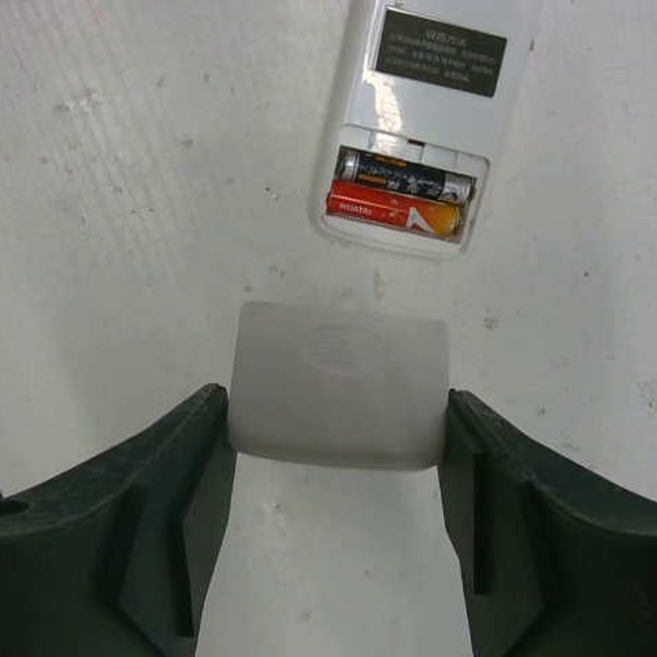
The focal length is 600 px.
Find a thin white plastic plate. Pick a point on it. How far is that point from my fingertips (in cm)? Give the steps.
Where the fingertips would meet: pixel (335, 400), depth ≈ 14.9 cm
Thin white plastic plate: pixel (341, 370), depth ≈ 13.1 cm
Forward = object depth − fingertip depth = 13.1 − 14.9 = -1.8 cm
Right of the fingertips ≈ 0.2 cm
Down from the fingertips ≈ -0.9 cm
Straight-line distance = √(forward² + right² + down²) = √((-1.8)² + 0.2² + (-0.9)²) = 2.0 cm
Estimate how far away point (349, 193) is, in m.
0.189
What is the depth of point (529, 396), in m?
0.231
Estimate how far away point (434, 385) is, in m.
0.132
